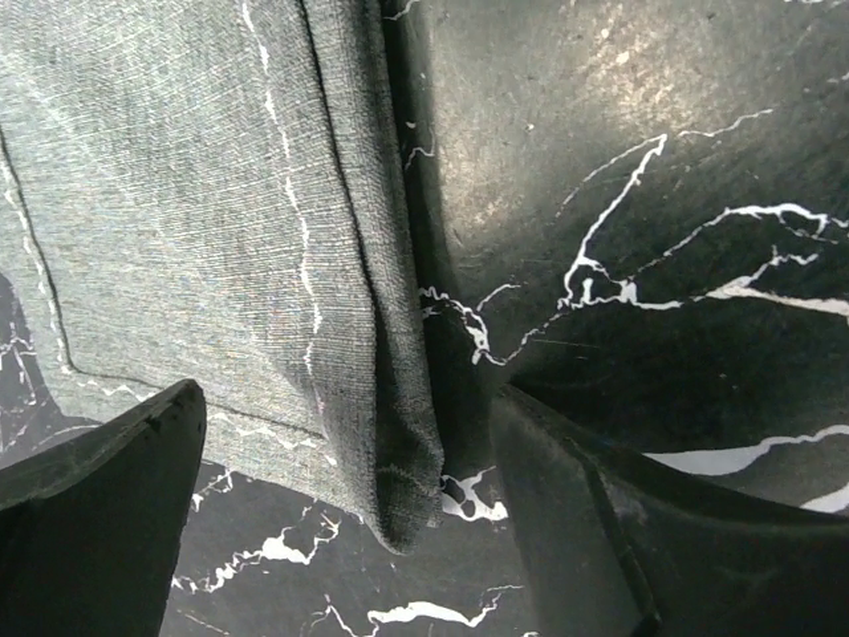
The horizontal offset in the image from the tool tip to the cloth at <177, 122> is 5 cm left.
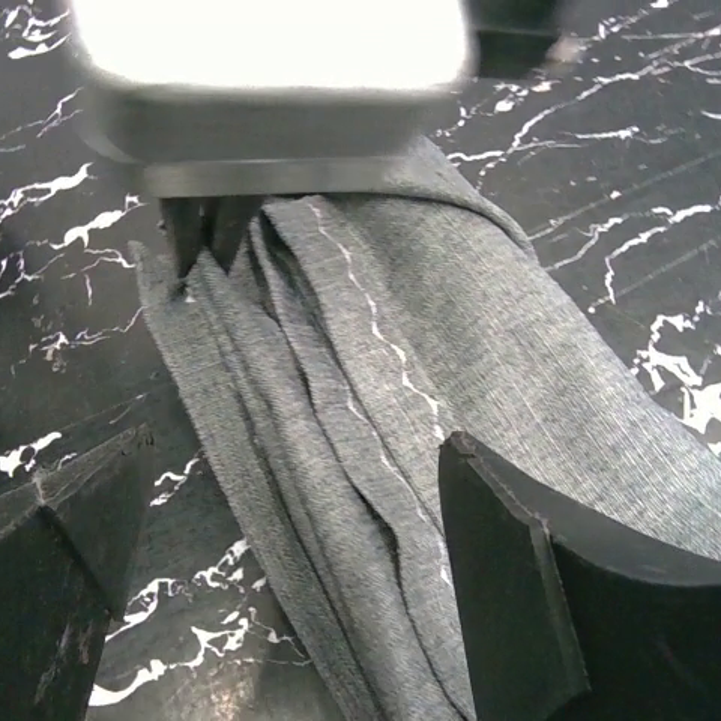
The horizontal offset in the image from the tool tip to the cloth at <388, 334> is 3 cm right.
